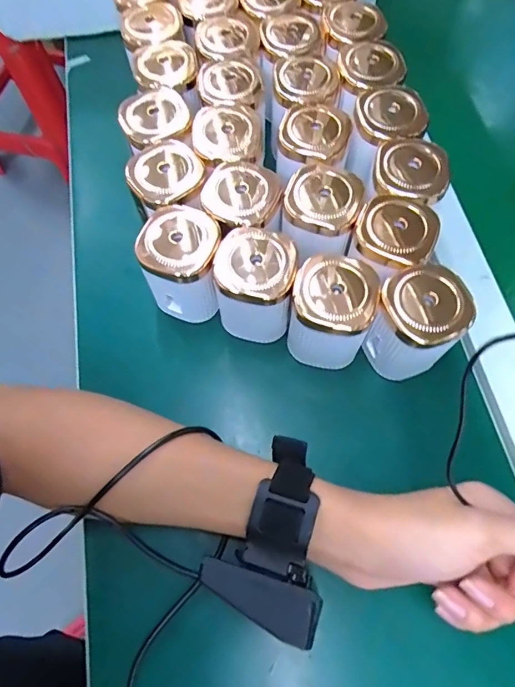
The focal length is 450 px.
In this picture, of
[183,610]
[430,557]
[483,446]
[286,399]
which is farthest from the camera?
[286,399]

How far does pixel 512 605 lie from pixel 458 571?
0.126 feet

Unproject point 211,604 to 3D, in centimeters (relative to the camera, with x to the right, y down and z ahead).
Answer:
(-3.0, 16.9, 28.9)

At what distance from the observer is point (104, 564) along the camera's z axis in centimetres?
30.3

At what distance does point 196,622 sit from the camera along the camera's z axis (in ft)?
0.937

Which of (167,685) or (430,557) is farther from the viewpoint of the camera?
(167,685)

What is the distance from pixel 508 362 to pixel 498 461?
0.076m

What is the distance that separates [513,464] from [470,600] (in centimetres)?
11.2

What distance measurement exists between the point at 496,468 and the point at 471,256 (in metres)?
0.169

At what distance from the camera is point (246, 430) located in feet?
1.295

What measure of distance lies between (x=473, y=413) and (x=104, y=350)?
30.8 cm

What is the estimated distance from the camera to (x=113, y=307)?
40.8 centimetres

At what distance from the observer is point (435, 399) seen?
13.37 inches

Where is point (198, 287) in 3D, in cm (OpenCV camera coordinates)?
(-4.4, -4.2, 33.3)

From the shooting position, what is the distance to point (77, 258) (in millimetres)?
397

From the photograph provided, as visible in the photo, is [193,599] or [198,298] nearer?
[193,599]

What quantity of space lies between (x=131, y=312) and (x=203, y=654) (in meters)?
0.276

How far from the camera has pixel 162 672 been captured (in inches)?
10.85

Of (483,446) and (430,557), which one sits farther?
(483,446)

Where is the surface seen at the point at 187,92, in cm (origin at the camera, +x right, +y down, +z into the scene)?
(-6.0, -21.5, 38.1)

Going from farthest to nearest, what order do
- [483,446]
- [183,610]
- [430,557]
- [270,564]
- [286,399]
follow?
[286,399]
[483,446]
[183,610]
[270,564]
[430,557]

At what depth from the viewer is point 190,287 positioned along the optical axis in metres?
0.329

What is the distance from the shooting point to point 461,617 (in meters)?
0.240
